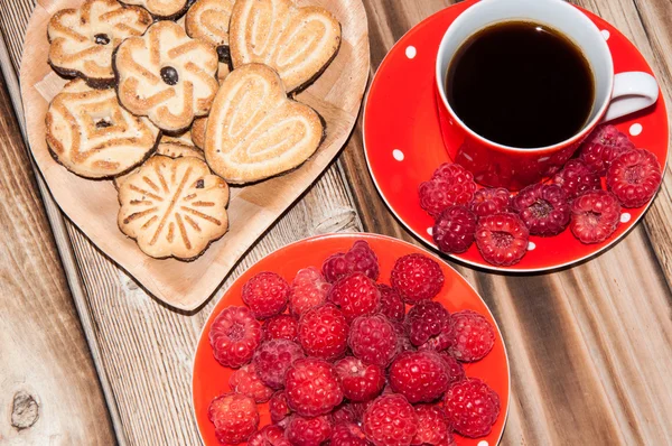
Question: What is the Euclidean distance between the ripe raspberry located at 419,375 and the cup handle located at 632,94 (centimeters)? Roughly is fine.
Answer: 15

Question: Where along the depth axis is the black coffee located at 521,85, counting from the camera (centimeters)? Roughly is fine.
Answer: 50

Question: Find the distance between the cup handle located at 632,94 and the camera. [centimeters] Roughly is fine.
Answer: 47

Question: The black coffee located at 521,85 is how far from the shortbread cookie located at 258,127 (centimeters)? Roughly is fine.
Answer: 12

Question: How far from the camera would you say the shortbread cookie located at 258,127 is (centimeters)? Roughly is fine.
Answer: 52

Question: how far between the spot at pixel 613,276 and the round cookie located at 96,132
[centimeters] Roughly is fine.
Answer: 26

